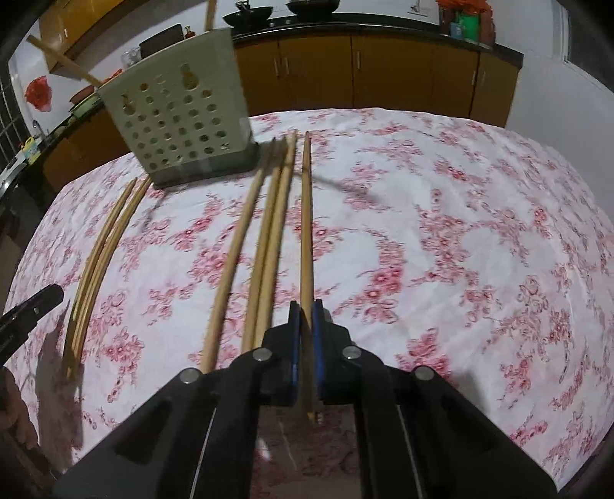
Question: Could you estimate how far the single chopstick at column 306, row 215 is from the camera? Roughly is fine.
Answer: 173 millimetres

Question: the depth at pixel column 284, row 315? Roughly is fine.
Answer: 133 millimetres

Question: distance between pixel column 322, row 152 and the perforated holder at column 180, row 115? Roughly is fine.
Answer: 146 millimetres

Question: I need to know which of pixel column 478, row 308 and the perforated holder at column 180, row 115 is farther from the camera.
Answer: the perforated holder at column 180, row 115

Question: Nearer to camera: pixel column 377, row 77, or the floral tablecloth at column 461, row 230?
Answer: the floral tablecloth at column 461, row 230

